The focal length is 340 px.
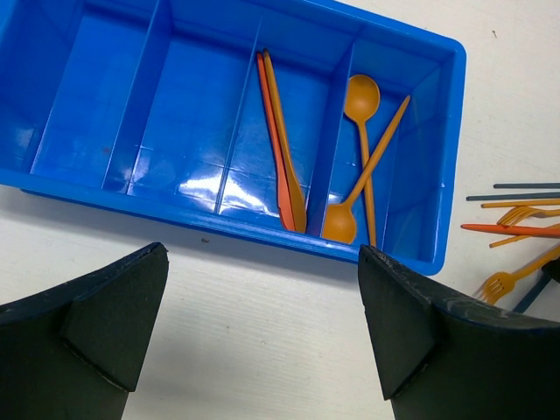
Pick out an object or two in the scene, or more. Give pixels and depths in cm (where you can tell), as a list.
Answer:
- tray [262,223]
- red stick [282,181]: 32.0 cm

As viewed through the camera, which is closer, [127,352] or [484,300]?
[127,352]

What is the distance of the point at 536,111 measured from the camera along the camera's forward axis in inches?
15.48

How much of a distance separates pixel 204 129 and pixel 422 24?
0.907 feet

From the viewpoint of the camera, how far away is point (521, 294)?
1.164ft

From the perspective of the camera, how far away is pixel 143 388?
11.18 inches

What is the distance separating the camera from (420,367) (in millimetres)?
84

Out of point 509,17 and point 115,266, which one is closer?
point 115,266

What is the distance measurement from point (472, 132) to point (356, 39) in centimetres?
17.8

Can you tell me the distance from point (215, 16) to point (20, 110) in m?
0.17

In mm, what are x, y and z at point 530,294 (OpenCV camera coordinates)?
(270, 85, 357)

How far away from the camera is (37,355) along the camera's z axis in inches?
2.73

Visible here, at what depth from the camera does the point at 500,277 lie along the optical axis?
0.35m

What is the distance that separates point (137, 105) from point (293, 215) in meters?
0.16

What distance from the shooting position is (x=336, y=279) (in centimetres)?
32.4

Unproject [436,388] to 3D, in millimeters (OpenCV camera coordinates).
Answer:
(37, 39, 76)

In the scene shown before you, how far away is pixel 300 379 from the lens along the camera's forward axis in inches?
12.04

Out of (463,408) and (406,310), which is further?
(406,310)
